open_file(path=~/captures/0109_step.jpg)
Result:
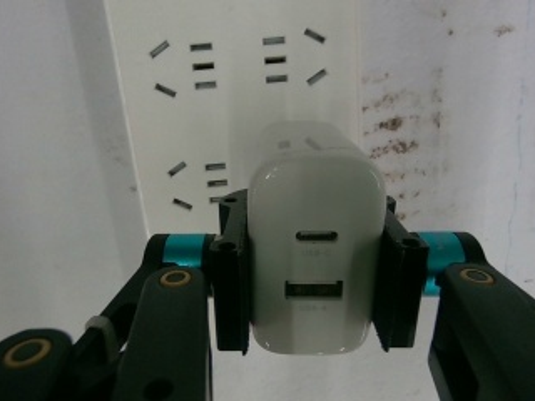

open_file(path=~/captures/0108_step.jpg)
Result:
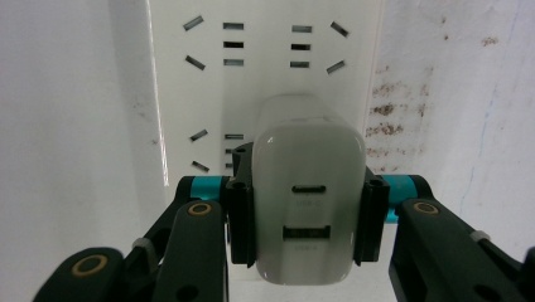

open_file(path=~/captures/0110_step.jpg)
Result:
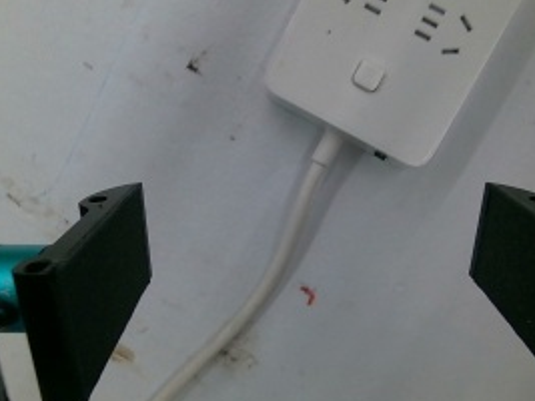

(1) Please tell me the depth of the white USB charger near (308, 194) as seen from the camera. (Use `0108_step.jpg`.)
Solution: 7.5cm
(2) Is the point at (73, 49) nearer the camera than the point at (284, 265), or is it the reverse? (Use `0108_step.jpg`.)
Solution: the point at (284, 265)
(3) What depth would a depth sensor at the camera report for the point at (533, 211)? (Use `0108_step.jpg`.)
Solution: 17.4cm
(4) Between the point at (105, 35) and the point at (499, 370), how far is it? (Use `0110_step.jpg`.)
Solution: 27.7cm
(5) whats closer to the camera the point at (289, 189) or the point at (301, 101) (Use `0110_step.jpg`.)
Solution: the point at (301, 101)
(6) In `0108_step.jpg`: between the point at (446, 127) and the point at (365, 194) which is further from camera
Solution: the point at (446, 127)
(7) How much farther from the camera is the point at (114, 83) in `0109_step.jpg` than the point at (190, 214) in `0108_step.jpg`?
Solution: 8.3cm
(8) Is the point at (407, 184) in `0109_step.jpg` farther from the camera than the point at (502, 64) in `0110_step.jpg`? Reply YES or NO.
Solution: NO
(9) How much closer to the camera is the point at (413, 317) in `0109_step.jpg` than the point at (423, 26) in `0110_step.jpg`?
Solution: 11.0cm
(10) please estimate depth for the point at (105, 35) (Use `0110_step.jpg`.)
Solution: 23.4cm
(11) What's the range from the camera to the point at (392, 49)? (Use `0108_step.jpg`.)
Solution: 13.4cm
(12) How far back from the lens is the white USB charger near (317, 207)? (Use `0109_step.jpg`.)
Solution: 7.9cm
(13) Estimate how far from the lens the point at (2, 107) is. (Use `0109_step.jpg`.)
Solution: 15.4cm
